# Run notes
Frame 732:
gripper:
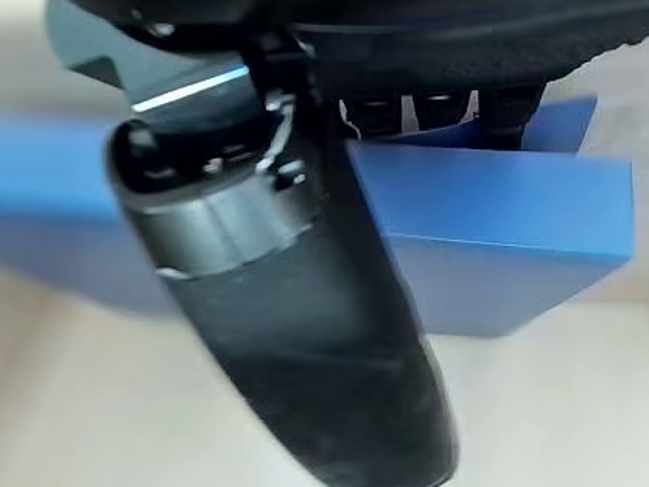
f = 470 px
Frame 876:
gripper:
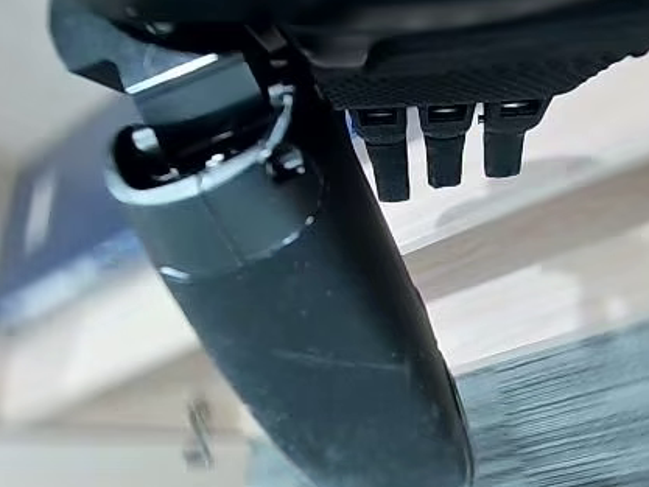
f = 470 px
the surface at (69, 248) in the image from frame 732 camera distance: 0.195 metres
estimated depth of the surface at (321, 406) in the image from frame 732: 0.070 metres
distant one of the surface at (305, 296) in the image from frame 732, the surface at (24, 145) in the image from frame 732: the surface at (24, 145) in the image from frame 732
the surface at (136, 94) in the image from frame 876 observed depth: 0.060 metres
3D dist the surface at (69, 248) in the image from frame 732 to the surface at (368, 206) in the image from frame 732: 0.158 metres
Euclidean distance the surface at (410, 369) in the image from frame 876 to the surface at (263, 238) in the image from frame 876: 0.036 metres
